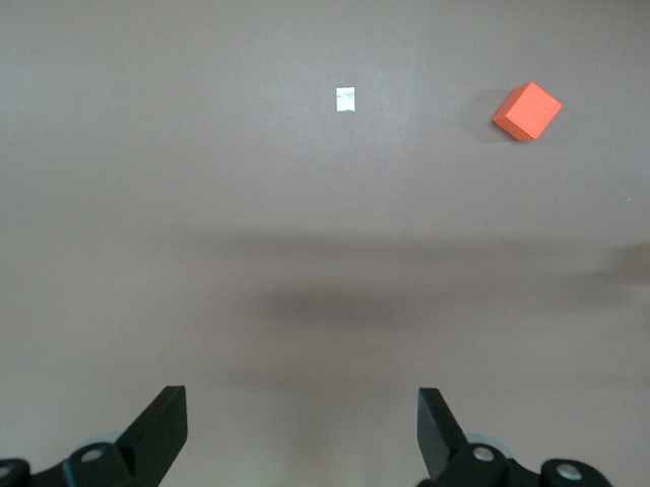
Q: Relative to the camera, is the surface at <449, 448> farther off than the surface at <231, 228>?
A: No
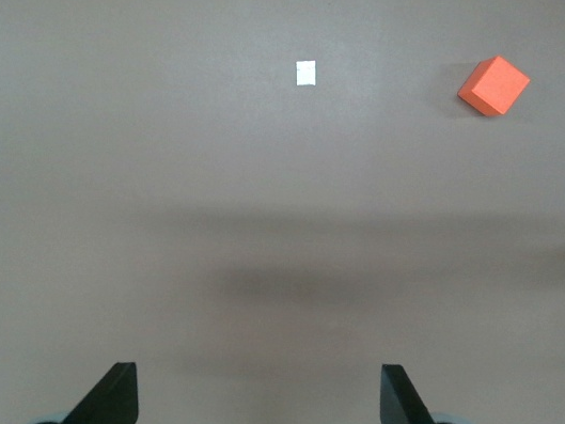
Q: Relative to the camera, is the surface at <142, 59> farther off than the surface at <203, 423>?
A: No
